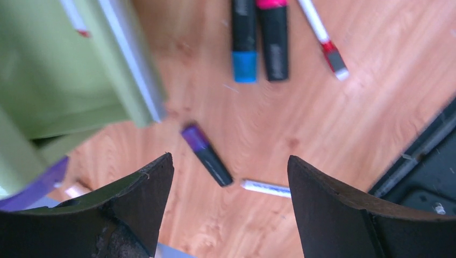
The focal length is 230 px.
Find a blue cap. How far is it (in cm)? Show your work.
Pixel: (244, 58)
Edges: (244, 52), (245, 82)
Apparent span = √((245 − 244)² + (82 − 52)²) = 30 px
True span ≈ 3.1 cm
Distance from the camera = focal length × true span / apparent span = 230 × 3.1 / 30 = 23.8 cm
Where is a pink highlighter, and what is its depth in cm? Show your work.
Pixel: (270, 21)
Edges: (262, 40), (288, 40)
Apparent span = 288 − 262 = 26 px
True span ≈ 2.4 cm
Distance from the camera = focal length × true span / apparent span = 230 × 2.4 / 26 = 21.2 cm
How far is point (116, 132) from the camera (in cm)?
35.5
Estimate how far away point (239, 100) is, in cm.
28.0
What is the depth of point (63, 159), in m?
0.40
